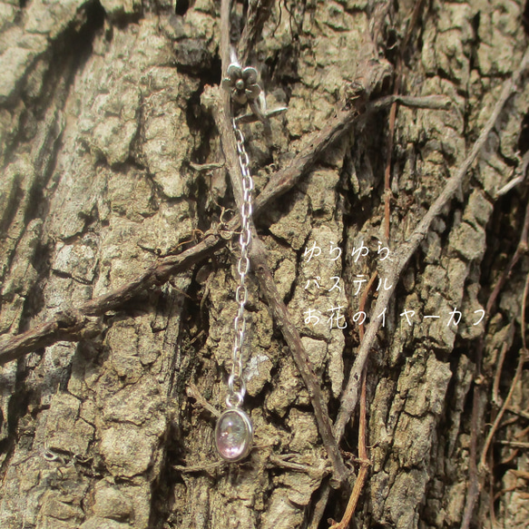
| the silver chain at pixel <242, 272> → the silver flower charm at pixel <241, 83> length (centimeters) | 2.9 |
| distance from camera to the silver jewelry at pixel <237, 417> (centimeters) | 9.7 |
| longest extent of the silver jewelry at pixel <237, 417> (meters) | 0.055 |
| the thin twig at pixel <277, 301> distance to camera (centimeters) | 10.3 |
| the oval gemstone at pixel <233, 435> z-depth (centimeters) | 9.7 |
